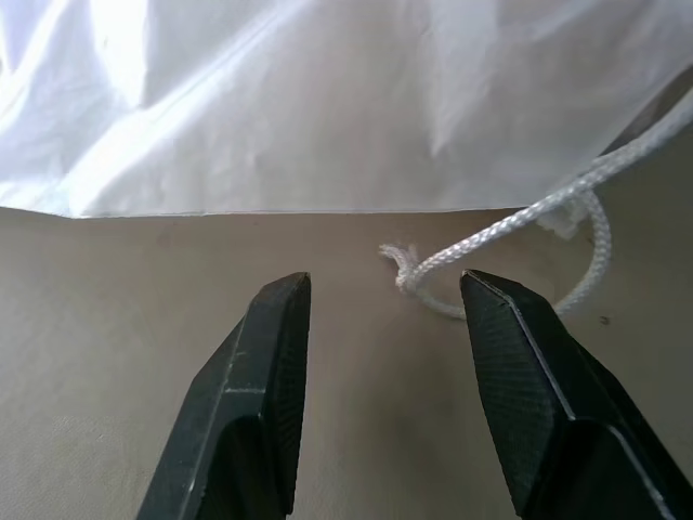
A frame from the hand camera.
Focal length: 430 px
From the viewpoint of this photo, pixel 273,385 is 2.5 inches away.
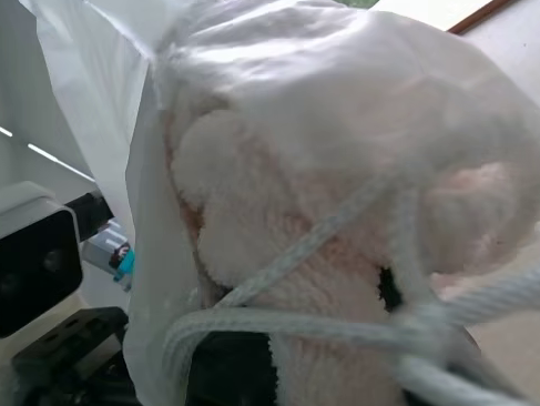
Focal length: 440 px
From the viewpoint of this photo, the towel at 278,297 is 2.5 inches away.
